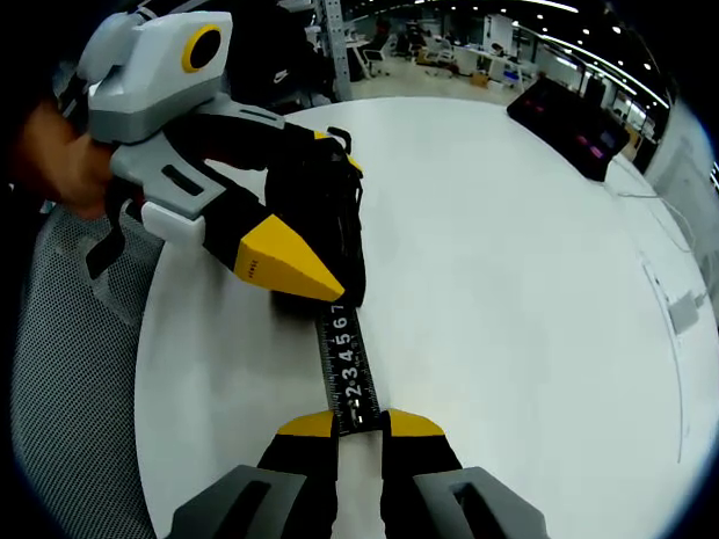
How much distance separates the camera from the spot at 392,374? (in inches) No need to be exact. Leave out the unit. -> 5
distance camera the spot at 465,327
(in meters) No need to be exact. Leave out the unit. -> 0.14
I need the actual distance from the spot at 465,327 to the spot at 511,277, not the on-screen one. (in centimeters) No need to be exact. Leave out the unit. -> 6
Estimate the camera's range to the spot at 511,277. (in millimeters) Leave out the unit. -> 157
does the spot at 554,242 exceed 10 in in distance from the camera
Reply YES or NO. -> NO.
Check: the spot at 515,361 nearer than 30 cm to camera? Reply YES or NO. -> YES.
